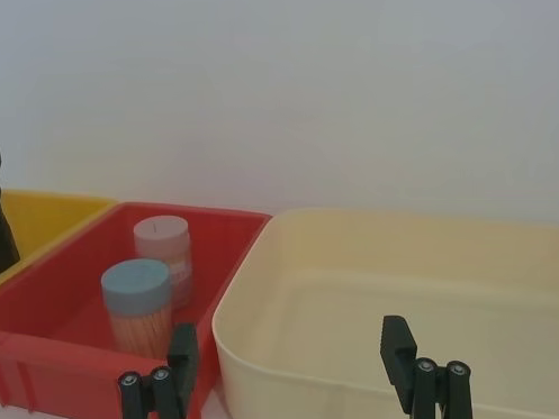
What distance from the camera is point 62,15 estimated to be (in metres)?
0.51

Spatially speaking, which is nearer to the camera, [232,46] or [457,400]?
[457,400]

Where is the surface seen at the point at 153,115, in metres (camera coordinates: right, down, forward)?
(-0.151, -0.113, 0.532)

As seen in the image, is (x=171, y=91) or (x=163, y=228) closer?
(x=163, y=228)

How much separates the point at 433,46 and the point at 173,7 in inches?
10.61

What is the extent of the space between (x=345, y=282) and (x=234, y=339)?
168 mm

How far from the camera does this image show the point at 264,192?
540mm

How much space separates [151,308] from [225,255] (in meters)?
0.17

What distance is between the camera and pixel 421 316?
16.23 inches

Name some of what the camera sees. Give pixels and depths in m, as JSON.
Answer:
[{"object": "cream tub", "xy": [449, 301], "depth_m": 0.433}]

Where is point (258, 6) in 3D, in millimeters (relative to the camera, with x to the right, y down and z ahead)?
(-22, -205, 454)

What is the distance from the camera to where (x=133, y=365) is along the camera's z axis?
25.3cm

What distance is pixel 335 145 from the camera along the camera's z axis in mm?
498

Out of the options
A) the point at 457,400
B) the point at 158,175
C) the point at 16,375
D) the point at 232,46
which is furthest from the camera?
the point at 158,175

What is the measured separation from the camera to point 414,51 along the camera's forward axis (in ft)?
1.44

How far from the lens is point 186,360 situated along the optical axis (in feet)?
0.49

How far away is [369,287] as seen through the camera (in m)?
0.45

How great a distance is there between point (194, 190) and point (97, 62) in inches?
7.36
